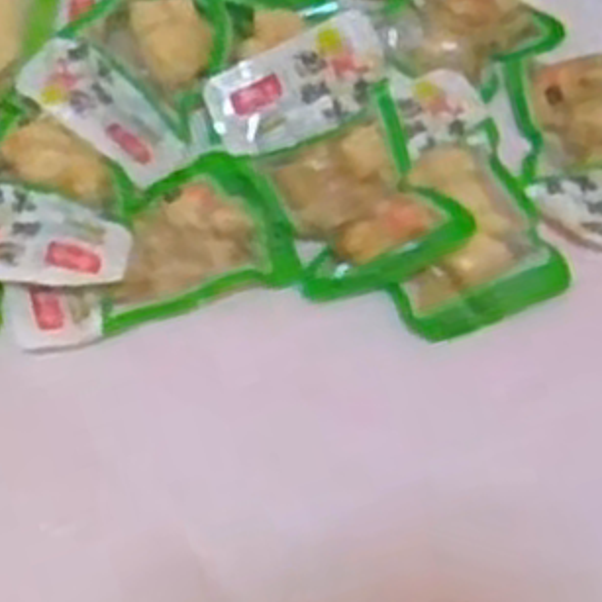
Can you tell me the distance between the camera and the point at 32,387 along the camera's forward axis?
0.602 m

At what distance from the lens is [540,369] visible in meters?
0.634

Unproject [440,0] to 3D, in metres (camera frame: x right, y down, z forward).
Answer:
(0.066, -0.144, 0.727)

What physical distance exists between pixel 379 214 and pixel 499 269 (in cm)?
5.7

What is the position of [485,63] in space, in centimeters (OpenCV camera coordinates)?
(8.7, -11.3, 72.6)

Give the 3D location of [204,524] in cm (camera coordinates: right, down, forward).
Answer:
(-3.8, 8.8, 57.4)

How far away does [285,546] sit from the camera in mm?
574

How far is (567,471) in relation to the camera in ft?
2.009

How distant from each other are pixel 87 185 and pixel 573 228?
215mm

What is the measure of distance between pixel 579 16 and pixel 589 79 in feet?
0.231

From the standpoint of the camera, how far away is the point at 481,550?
583 millimetres

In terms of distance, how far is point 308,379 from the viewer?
24.44 inches

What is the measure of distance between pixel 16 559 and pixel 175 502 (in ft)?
0.221

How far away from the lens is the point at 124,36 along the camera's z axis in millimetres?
710

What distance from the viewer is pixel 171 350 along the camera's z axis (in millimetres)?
621

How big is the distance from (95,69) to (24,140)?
5.7 centimetres

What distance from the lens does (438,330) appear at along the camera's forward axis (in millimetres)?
645
